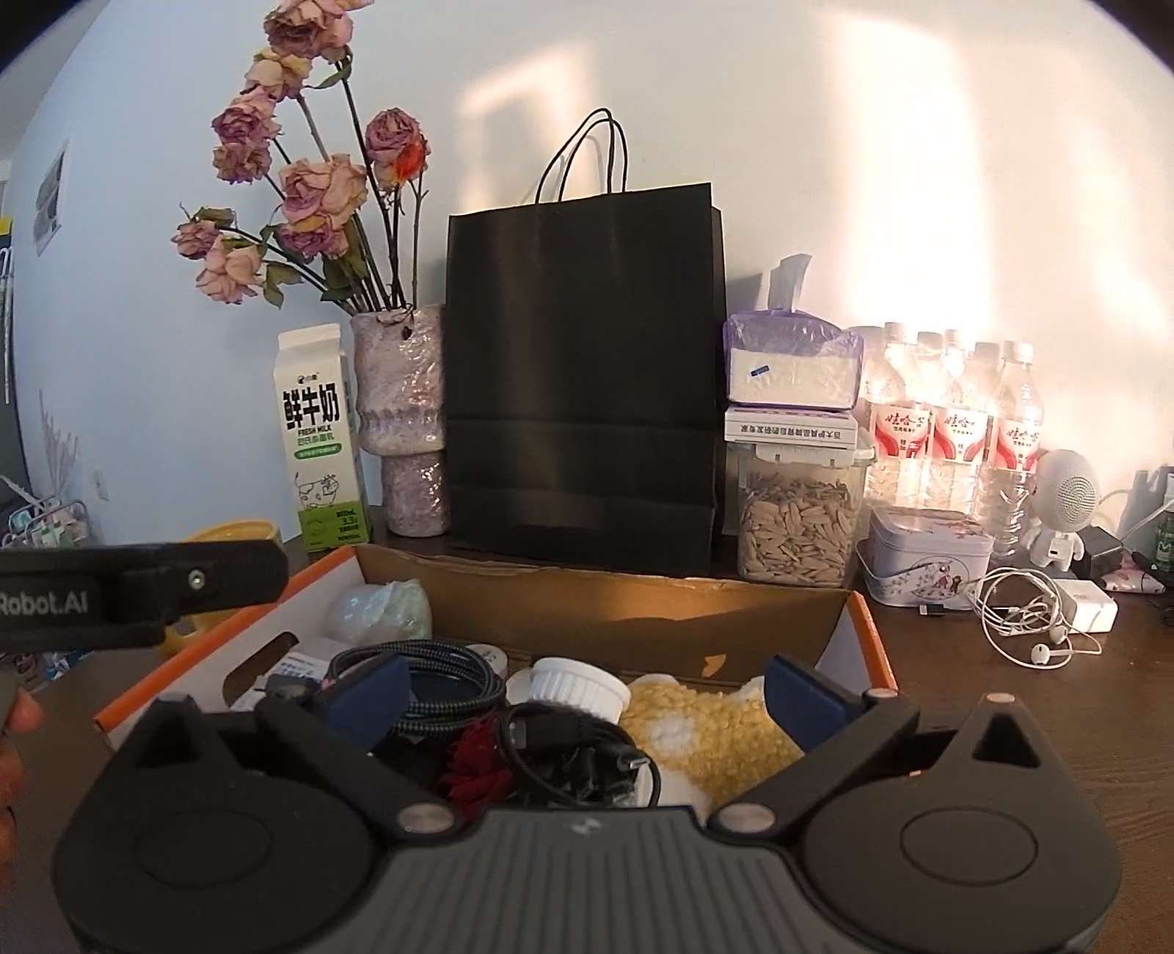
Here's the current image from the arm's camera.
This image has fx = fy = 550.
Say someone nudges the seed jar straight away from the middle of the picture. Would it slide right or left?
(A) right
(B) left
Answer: (A) right
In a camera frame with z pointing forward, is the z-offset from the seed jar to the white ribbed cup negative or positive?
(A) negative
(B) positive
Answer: (A) negative
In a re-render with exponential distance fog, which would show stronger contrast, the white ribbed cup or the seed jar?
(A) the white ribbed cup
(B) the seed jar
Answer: (A) the white ribbed cup
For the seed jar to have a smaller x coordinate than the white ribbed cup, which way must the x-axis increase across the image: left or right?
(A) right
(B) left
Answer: (B) left
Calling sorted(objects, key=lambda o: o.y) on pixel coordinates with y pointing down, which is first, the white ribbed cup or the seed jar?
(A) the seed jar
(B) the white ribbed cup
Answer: (A) the seed jar
